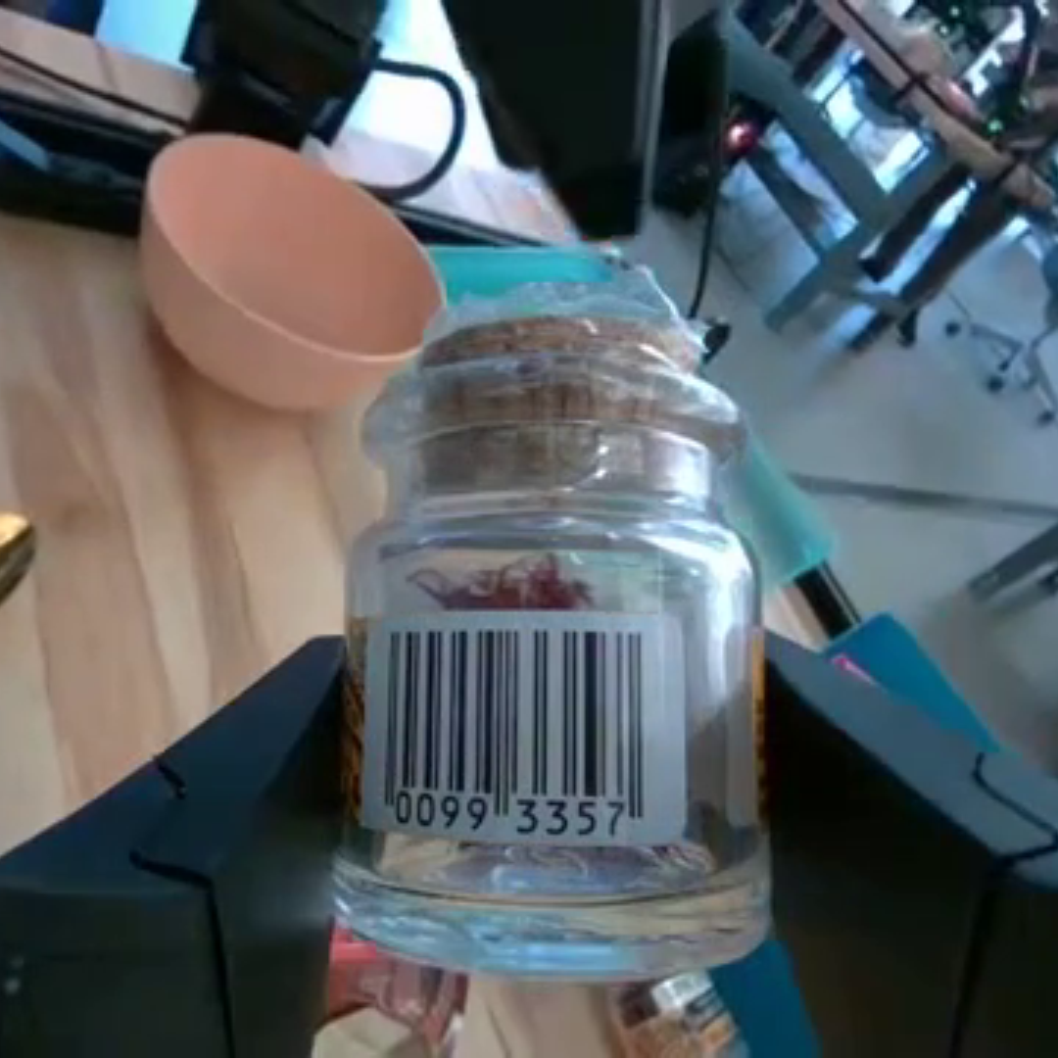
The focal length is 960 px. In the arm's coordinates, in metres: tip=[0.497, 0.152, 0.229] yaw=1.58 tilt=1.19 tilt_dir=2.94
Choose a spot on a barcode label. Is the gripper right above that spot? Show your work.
Barcode label: at (524, 703)
Spot straight below the gripper: (559, 683)
Offset right in the image: about -0.017 m
Offset up in the image: about -0.021 m
Image right, in the arm's axes = (cos(yaw), sin(yaw)) = (cos(1.58), sin(1.58)) = (-0.009, 1.000)
Image up, in the arm's axes = (-sin(yaw), cos(yaw)) = (-1.000, -0.009)
Move = offset right * image right + offset up * image up = -0.017 * (-0.009, 1.000) + (-0.021) * (-1.000, -0.009) = (0.021, -0.017) m
Target = tip + move = (0.497, 0.152) + (0.021, -0.017) = (0.518, 0.135) m
Distance to move = sqrt(0.021^2 + (-0.017)^2) = 0.027 m
Lined up (within 0.02 m)? 0.027 >= 0.02, so no
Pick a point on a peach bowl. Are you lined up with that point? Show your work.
Peach bowl: at (289, 277)
Spot straight below the gripper: (559, 683)
Offset right in the image: about -0.011 m
Offset up in the image: about 0.384 m
Image right, in the arm's axes = (cos(yaw), sin(yaw)) = (cos(1.58), sin(1.58)) = (-0.009, 1.000)
Image up, in the arm's axes = (-sin(yaw), cos(yaw)) = (-1.000, -0.009)
Move = offset right * image right + offset up * image up = -0.011 * (-0.009, 1.000) + 0.384 * (-1.000, -0.009) = (-0.384, -0.014) m
Target = tip + move = (0.497, 0.152) + (-0.384, -0.014) = (0.113, 0.138) m
Distance to move = sqrt((-0.384)^2 + (-0.014)^2) = 0.384 m
Lined up (within 0.02 m)? 0.384 >= 0.02, so no
